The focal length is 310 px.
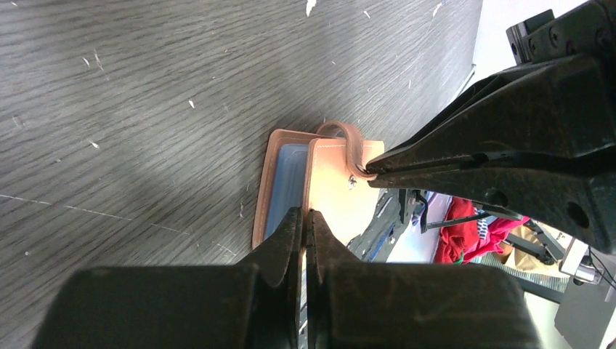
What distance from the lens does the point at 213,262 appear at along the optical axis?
14.2 centimetres

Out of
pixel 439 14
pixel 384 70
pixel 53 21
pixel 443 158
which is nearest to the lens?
pixel 53 21

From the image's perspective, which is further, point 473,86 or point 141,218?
point 473,86

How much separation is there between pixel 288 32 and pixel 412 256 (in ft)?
1.58

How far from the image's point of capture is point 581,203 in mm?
80

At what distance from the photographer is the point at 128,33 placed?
0.09 metres

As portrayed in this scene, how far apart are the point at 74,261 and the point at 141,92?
5.4 centimetres

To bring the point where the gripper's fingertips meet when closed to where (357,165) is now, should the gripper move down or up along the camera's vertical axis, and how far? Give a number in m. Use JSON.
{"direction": "up", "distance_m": 0.024}

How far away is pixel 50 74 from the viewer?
7.7 centimetres

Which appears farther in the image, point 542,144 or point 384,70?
point 384,70

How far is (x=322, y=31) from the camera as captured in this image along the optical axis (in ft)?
0.55

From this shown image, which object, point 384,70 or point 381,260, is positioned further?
point 381,260

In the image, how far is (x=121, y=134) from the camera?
0.10m

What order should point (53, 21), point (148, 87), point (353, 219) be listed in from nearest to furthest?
point (53, 21), point (148, 87), point (353, 219)

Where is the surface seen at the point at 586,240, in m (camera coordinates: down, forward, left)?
(0.017, 0.084, -0.075)

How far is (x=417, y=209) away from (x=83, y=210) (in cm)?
43.5

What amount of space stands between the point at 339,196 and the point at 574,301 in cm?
113.0

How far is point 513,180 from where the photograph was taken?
0.10 m

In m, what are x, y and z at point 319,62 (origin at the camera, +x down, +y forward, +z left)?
(-0.062, 0.171, -0.007)

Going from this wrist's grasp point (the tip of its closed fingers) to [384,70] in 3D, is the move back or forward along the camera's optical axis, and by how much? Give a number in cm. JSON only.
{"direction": "forward", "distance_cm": 10.0}

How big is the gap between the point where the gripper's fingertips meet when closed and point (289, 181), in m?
0.02

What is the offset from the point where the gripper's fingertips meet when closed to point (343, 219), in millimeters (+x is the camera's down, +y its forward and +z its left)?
(7, 37, -24)

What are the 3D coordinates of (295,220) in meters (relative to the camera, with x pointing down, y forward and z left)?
(0.017, 0.122, 0.005)

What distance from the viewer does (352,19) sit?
0.19 m

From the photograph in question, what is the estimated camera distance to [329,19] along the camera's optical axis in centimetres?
16.9

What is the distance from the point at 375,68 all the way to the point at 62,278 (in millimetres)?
219

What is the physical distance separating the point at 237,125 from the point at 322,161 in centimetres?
4.1
